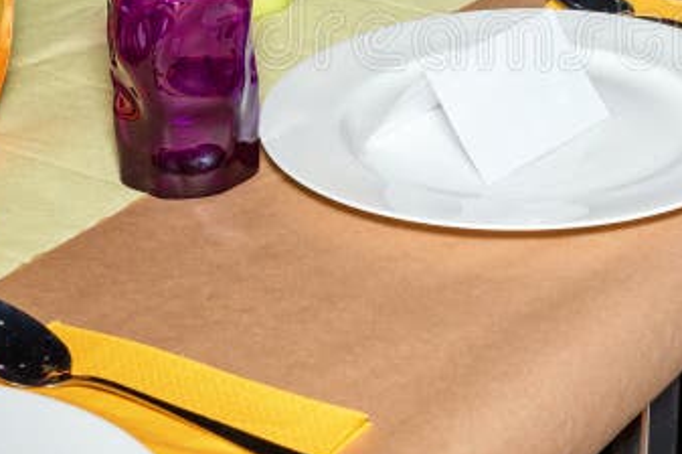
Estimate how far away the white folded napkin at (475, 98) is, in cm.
87.5
